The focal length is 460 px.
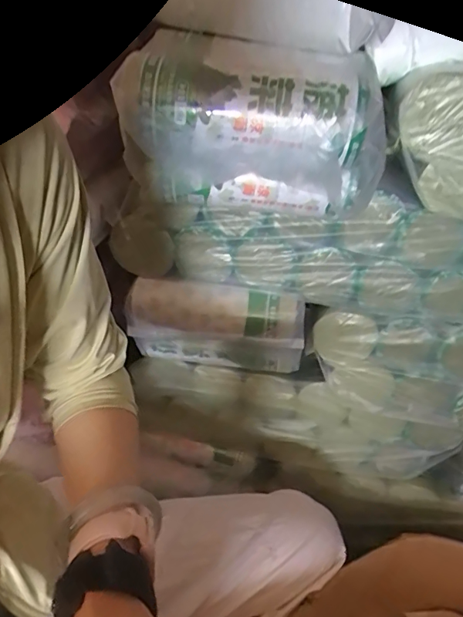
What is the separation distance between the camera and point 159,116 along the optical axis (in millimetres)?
432

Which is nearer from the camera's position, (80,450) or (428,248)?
(80,450)

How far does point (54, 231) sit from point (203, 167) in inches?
9.10

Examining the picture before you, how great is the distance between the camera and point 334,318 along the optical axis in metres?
0.61

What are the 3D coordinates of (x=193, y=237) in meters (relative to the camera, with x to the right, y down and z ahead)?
(-0.050, -0.093, 0.599)

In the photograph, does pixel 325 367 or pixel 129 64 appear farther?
pixel 325 367

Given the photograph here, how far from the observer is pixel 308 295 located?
0.61 meters

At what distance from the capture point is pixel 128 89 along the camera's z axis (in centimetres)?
43.0

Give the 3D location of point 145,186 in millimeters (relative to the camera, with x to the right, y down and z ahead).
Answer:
(-96, -137, 509)

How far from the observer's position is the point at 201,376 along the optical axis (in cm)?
71.4

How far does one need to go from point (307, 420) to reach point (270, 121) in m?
0.46

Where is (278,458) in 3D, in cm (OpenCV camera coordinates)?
(7.9, 24.9, 75.5)

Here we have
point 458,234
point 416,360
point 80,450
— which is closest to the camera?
point 80,450

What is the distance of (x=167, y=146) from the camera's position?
0.46 m

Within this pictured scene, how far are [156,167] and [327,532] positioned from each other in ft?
1.66

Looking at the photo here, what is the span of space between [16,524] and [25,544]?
19 mm

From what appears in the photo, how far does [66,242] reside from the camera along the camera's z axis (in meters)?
0.30

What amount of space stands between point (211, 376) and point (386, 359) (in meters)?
0.26

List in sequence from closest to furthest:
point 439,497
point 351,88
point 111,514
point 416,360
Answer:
1. point 111,514
2. point 351,88
3. point 416,360
4. point 439,497

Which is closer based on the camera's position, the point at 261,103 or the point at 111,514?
the point at 111,514

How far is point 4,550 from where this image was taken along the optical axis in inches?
15.18

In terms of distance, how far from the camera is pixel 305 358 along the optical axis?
66.0cm

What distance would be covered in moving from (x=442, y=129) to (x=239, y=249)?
0.873 feet
